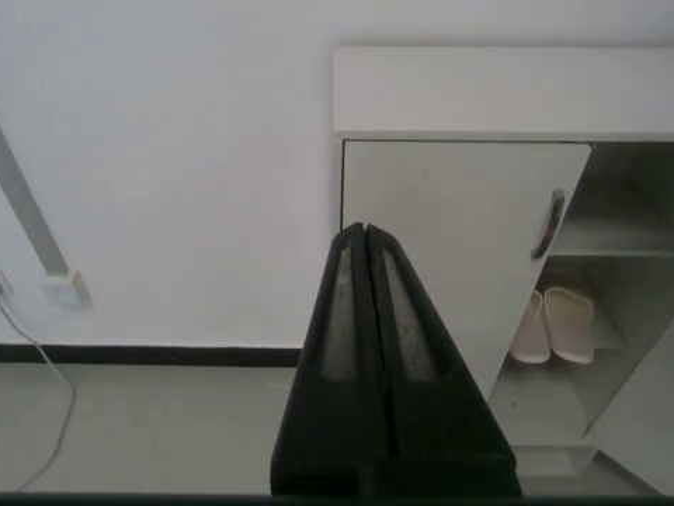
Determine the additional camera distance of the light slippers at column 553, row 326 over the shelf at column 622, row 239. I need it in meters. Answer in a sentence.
The light slippers at column 553, row 326 sit 0.14 metres further back.
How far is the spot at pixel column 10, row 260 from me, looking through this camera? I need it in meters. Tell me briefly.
Looks like 1.05 metres.
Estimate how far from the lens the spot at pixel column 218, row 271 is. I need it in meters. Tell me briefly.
It's roughly 1.07 metres from the lens.
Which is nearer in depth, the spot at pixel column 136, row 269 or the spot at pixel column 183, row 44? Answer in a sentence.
The spot at pixel column 183, row 44 is nearer the lens.
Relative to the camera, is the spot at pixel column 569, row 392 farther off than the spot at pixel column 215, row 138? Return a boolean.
True
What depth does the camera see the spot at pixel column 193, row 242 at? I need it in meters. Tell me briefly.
1.01 metres or so.
